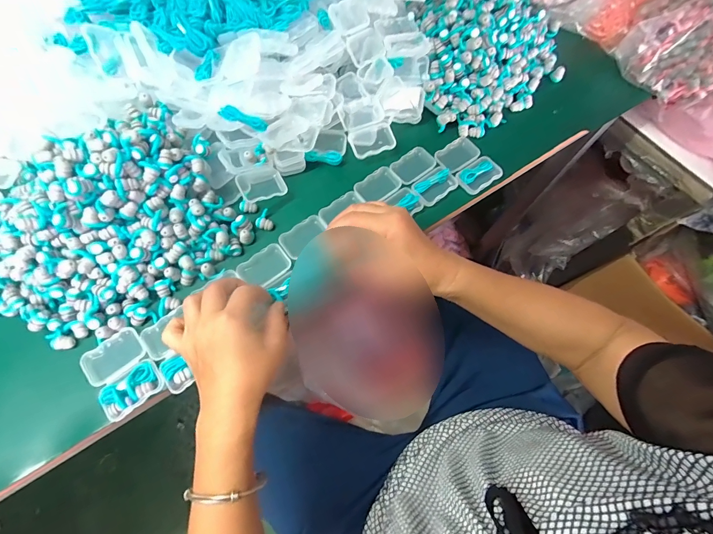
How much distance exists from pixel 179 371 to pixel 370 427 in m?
0.307

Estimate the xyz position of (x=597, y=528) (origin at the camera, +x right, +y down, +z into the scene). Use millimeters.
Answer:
(155, 168, 224)

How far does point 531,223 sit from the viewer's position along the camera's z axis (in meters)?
1.001

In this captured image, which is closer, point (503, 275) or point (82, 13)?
point (503, 275)

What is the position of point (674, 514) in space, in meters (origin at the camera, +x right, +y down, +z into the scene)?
(0.183, 0.142, 0.200)

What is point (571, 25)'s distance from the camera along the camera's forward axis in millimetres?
540

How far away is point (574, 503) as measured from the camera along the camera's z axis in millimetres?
247

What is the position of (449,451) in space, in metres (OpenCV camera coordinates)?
(0.103, 0.206, 0.387)

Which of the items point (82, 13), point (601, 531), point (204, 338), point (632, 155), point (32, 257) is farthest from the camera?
point (632, 155)

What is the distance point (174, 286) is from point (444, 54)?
0.441 metres

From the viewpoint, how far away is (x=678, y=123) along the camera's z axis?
1.721 ft

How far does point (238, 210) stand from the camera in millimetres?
407

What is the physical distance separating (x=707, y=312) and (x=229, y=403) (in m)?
0.836

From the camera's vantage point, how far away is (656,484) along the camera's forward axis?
0.752 ft

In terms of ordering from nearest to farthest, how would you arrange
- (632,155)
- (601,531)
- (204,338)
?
(601,531) < (204,338) < (632,155)

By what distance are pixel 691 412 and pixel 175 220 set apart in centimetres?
46.9

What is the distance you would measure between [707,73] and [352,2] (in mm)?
489

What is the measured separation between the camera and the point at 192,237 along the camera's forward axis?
0.376 metres

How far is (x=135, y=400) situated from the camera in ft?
1.063

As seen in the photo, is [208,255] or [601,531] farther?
[208,255]

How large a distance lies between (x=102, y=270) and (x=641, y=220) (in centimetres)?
85.2

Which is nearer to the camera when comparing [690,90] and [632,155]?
[690,90]

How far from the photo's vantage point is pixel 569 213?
85.4 centimetres
